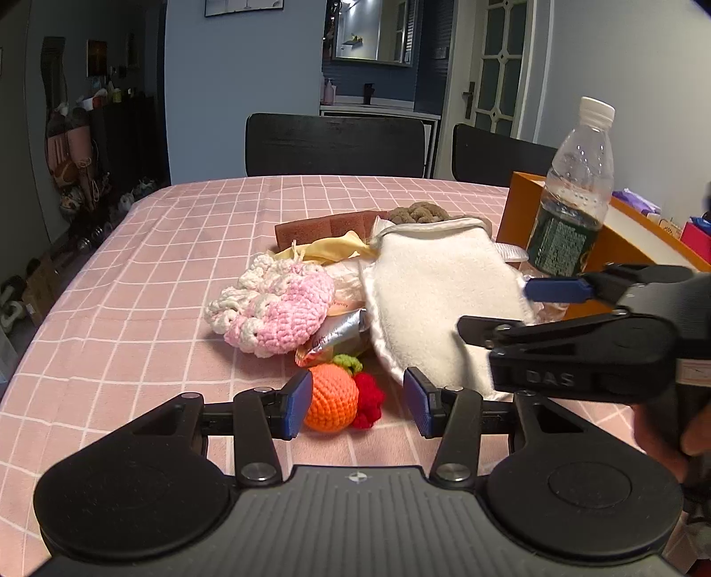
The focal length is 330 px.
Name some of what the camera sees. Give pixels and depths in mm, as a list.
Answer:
- brown sponge (320,229): 375 mm
- orange box (622,253): 225 mm
- pink checked tablecloth (133,275): 349 mm
- foil wrapper (338,337): 220 mm
- orange crocheted ball (331,402): 185 mm
- yellow cloth (329,249): 312 mm

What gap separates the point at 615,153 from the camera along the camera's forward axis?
782 mm

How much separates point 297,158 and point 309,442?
2.122 feet

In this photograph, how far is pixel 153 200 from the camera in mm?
563

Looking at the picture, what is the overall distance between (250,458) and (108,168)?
10.161 feet

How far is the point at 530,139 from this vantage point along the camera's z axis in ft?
3.901

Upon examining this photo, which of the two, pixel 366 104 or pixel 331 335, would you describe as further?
pixel 366 104

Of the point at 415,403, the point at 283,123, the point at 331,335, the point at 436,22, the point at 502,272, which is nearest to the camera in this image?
the point at 415,403

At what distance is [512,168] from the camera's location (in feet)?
2.744

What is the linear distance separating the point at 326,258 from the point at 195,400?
23.8cm

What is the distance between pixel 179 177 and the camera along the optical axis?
177.7cm

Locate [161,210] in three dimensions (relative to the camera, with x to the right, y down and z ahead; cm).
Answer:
(-35.6, -15.5, 51.9)

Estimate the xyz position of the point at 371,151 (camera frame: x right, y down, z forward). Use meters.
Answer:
(0.033, -0.338, 0.733)

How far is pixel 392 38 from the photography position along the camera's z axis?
6.496 ft

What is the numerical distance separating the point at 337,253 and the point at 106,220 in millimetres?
2718

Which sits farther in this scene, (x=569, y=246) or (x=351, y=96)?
(x=351, y=96)

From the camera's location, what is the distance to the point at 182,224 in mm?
471

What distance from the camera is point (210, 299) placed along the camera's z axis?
32.5cm
